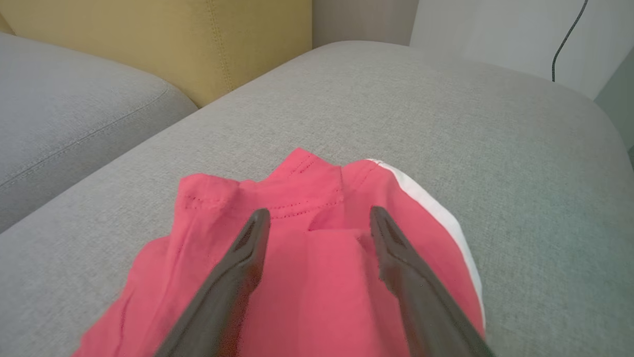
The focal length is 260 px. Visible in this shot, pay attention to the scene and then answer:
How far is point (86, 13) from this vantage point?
1.694 feet

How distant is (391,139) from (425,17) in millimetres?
649

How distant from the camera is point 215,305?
0.06 metres

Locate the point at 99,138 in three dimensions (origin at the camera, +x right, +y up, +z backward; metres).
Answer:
(-0.314, 0.058, -0.362)

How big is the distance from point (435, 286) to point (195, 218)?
0.345 ft

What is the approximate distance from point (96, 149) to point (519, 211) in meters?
0.51

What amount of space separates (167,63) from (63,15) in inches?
14.18

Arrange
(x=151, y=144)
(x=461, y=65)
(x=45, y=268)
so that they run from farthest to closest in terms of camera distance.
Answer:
(x=461, y=65) > (x=151, y=144) > (x=45, y=268)

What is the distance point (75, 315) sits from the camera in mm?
135

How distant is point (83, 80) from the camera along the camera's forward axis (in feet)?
1.53

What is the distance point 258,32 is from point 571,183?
509 mm

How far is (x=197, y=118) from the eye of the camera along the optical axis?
309 mm

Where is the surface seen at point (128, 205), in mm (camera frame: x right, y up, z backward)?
(-152, -22, -202)

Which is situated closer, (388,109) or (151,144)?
(151,144)

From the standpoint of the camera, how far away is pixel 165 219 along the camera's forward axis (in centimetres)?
18.5

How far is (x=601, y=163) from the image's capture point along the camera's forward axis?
0.25m

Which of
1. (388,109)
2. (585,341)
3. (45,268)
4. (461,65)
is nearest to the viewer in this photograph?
(585,341)

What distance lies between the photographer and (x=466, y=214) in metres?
0.19

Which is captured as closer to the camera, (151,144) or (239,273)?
(239,273)

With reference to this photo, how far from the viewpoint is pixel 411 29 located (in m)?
0.74

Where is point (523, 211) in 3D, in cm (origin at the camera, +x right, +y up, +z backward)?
(16.5, -2.6, -19.5)

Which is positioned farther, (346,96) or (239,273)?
(346,96)

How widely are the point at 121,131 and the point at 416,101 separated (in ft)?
1.41
